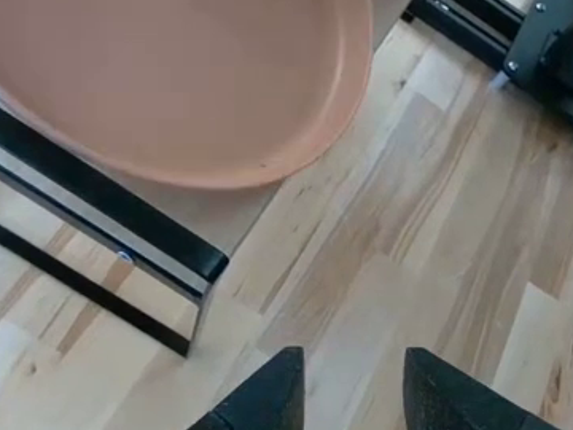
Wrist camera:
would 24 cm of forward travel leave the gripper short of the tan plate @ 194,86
No
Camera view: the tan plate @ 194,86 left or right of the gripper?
Left
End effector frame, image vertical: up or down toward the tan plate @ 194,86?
Up
